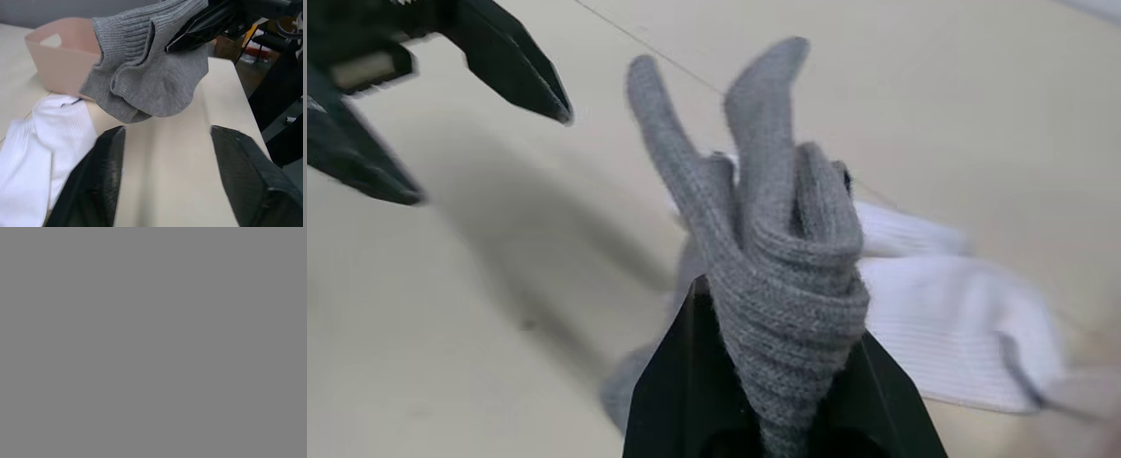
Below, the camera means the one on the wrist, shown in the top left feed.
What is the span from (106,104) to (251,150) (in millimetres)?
122

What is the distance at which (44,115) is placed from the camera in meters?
0.302

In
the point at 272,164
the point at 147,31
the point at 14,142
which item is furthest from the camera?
the point at 14,142

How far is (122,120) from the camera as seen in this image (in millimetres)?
168

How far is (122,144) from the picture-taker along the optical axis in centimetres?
9.2

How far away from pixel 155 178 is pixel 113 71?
15.6 cm

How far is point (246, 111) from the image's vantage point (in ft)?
1.245

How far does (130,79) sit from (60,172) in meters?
0.164

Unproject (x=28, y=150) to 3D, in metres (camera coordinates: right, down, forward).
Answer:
(-0.166, 0.052, 0.250)

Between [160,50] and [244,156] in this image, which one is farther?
[160,50]

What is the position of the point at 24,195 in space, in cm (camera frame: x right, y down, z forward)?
(-14.2, 9.2, 20.6)

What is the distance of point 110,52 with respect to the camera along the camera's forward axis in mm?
135

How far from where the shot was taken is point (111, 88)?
0.150 m

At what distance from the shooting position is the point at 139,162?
26.1 cm

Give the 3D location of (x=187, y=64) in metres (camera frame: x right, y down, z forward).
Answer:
(0.032, -0.043, 0.168)

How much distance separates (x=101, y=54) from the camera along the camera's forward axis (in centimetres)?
13.8

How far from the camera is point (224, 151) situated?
8.4cm

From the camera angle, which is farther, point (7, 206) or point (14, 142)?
point (14, 142)

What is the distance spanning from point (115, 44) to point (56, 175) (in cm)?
18.3

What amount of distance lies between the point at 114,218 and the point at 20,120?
308 mm

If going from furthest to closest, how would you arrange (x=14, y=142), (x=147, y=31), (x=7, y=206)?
(x=14, y=142)
(x=7, y=206)
(x=147, y=31)

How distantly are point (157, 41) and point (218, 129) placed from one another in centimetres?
7.9

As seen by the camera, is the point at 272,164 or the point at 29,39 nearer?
the point at 272,164
